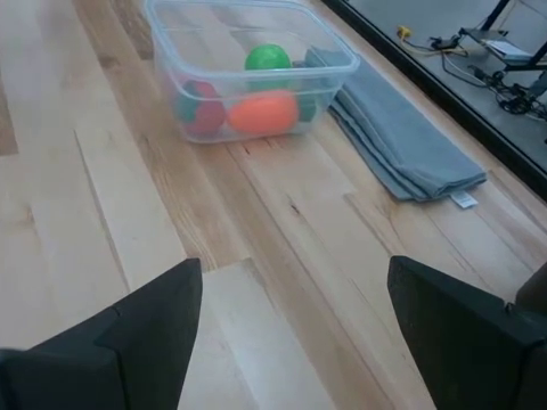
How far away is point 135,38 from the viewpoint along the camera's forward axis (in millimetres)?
420

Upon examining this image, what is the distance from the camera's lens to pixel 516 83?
130.53 inches

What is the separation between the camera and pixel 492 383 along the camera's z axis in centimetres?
6.6

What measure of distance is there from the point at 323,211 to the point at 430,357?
0.796 feet

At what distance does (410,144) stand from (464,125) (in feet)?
0.453

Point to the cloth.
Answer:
[402, 142]

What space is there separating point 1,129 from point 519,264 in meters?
0.467

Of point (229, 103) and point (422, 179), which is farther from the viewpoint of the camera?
point (422, 179)

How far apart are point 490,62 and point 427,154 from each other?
3.830m

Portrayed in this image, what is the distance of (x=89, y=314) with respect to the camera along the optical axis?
219 mm

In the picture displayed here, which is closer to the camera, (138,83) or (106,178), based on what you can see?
(106,178)

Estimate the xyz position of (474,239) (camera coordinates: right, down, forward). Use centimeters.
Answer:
(19.1, 3.3, 35.8)

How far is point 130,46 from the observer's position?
0.408 m

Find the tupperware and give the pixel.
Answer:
[246,68]

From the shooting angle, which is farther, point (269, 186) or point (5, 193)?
point (269, 186)

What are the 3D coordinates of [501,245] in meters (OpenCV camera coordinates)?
(0.220, 0.039, 0.363)

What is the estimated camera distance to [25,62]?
345mm

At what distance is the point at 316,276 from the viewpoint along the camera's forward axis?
11.08 inches

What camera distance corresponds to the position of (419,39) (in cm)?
335.5
